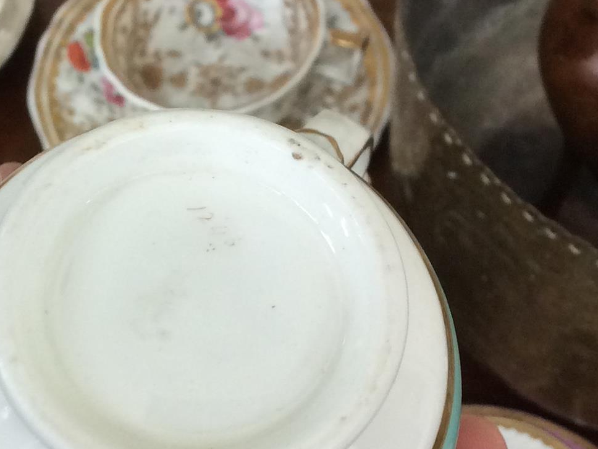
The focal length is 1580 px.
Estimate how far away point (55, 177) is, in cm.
39.8
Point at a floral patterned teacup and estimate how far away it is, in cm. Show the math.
Location: (211, 26)
Opposite edges: (96, 36), (325, 13)
Size in the image = sqrt((325 - 96)**2 + (36 - 13)**2) = 230 px
Physical size ~ 9.4 cm
Depth = focal length * physical size / size in the image = 1580 * 9.4 / 230 = 64.6 cm
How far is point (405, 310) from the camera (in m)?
0.382
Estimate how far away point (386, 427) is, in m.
0.373
